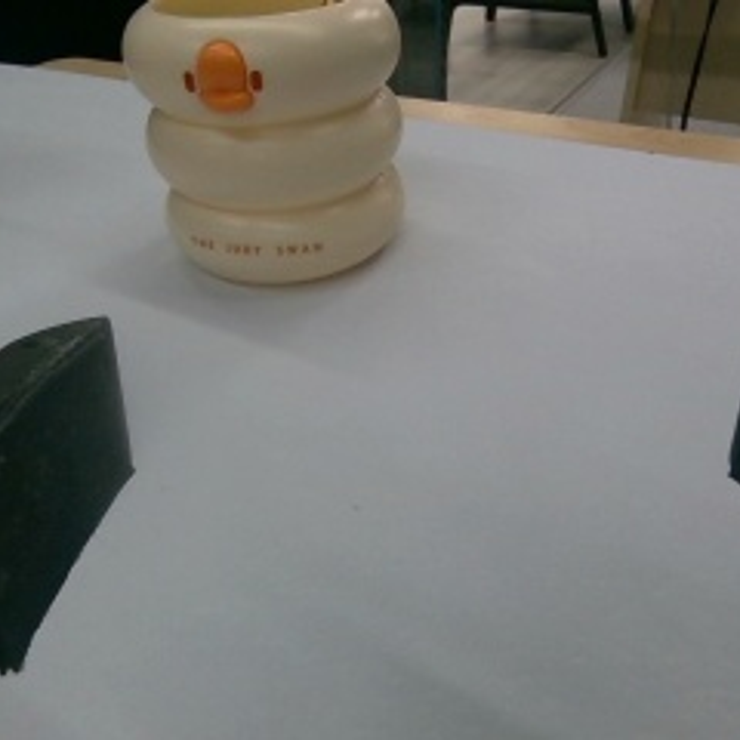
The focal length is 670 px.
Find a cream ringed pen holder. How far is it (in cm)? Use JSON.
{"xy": [269, 140], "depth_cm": 23.3}
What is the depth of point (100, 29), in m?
0.894
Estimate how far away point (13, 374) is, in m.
0.074
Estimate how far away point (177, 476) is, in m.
0.195
